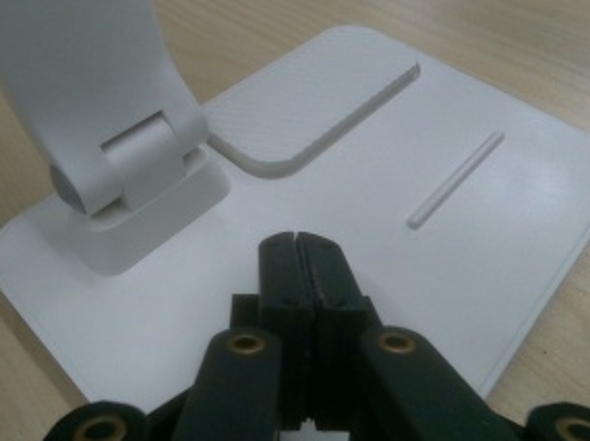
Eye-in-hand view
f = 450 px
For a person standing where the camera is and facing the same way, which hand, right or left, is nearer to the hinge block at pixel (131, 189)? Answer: Left.
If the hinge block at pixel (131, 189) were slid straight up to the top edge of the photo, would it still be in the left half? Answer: Yes.
